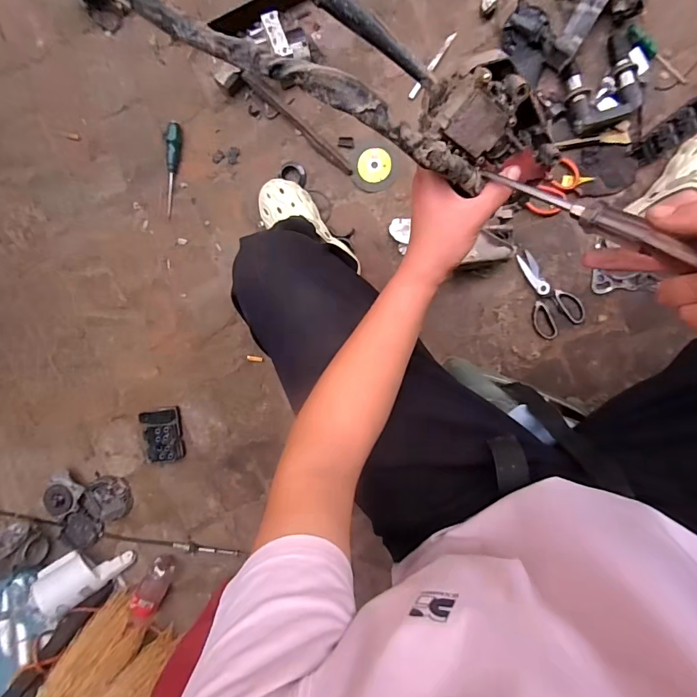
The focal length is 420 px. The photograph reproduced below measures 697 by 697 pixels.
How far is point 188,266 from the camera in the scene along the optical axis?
0.954 metres

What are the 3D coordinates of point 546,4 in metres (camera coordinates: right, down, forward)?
(0.357, -0.621, 0.775)

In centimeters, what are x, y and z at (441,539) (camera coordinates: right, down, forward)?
(9.2, 19.1, 41.4)

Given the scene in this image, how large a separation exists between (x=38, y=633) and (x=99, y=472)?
365mm

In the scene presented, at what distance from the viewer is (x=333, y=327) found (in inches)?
15.94

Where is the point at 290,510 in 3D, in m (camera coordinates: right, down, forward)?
(-0.047, 0.132, 0.337)

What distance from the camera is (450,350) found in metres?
0.891

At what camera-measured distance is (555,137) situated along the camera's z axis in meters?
0.816

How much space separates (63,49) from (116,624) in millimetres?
1303

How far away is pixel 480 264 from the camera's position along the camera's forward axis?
0.817m

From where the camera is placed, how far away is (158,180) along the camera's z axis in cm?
93.4

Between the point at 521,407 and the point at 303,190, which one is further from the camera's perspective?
the point at 303,190

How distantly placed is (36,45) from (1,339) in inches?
26.33

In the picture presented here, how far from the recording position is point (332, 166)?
874 mm

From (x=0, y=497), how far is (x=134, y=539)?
369mm

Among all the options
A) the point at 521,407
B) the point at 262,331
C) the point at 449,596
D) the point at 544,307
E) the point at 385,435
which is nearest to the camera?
the point at 449,596

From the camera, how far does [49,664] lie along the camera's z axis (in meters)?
0.923

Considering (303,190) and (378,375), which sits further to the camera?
(303,190)

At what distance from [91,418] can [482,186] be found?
3.395 ft

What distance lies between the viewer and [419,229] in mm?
371

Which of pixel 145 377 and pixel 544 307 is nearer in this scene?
pixel 544 307

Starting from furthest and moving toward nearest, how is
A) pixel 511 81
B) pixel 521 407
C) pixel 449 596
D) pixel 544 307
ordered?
pixel 544 307
pixel 521 407
pixel 511 81
pixel 449 596

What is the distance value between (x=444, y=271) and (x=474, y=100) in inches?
5.11
